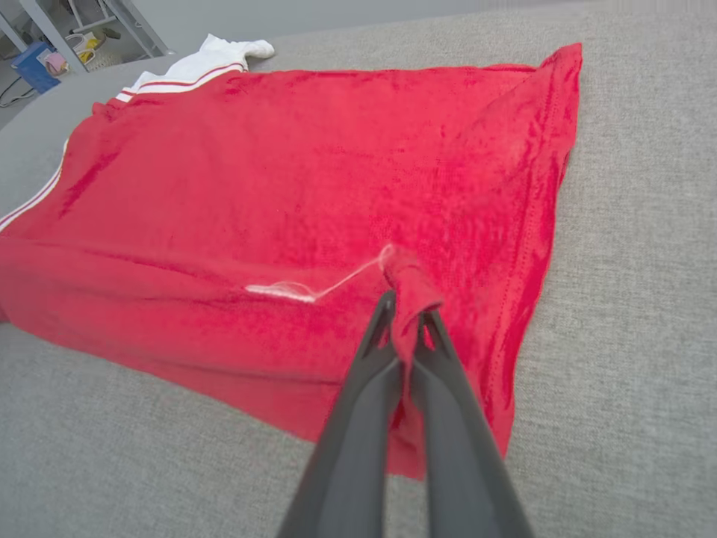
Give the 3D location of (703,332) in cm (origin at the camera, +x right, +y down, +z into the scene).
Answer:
(13.6, 2.5, 13.1)

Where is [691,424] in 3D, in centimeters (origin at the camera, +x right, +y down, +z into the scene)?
(12.1, 5.7, 12.0)

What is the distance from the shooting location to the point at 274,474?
16.9 cm

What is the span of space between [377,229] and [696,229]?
0.15m

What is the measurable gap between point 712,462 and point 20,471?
0.35 metres

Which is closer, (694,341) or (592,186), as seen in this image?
(694,341)

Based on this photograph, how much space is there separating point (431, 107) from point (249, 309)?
0.17 metres

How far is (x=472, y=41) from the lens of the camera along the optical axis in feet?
0.91

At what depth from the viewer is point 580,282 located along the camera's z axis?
155 mm

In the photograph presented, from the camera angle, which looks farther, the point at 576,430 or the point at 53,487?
the point at 53,487

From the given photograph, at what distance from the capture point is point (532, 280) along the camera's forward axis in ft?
0.51

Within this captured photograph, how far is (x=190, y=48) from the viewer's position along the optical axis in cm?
76.6

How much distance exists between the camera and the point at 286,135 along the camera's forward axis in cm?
27.0

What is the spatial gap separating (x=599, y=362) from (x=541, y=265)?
0.05 m

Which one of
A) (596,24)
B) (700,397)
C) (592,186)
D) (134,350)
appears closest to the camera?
(700,397)

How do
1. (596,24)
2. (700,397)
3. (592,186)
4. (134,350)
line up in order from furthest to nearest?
(596,24)
(134,350)
(592,186)
(700,397)

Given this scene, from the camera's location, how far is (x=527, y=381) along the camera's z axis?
14.5cm

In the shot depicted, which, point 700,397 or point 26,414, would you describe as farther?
point 26,414

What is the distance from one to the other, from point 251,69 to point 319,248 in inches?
9.63

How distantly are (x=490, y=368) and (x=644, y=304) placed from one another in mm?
71

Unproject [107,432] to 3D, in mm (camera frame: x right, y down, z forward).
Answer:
(-140, 91, 213)

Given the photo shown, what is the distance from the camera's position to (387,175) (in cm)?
21.9

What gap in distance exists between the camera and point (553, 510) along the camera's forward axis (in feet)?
0.41
